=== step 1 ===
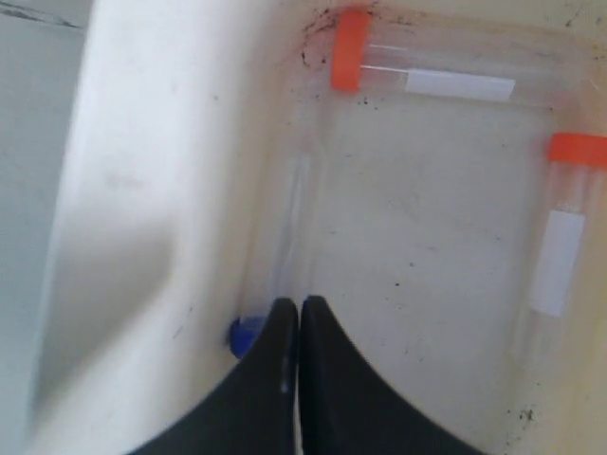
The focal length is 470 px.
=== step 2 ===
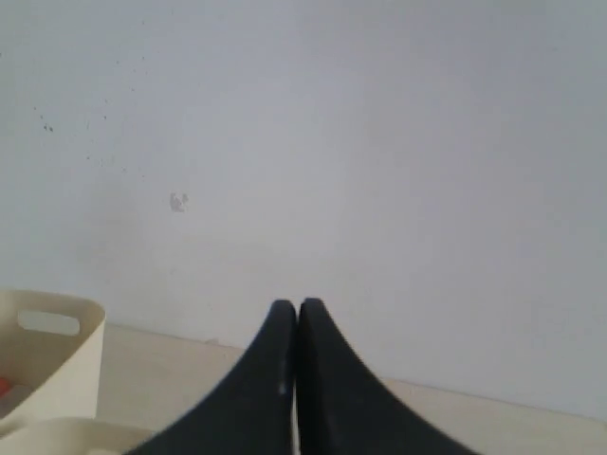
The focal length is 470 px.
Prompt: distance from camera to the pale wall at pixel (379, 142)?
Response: 60.8 centimetres

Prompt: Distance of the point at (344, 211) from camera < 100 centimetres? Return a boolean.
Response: True

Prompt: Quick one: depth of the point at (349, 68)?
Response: 59.0 centimetres

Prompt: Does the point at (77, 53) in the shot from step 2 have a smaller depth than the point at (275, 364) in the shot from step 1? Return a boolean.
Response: False

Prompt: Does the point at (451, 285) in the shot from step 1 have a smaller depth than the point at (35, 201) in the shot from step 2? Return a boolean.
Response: True

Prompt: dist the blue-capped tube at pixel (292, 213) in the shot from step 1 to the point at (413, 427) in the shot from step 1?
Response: 17.7 centimetres

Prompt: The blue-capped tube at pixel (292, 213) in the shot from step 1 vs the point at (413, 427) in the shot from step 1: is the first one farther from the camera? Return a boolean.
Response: True

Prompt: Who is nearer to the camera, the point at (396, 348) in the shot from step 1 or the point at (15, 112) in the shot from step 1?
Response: The point at (396, 348) in the shot from step 1

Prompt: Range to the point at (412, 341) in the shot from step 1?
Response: 23.1 centimetres

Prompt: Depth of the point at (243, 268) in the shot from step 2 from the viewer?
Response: 69.7 centimetres

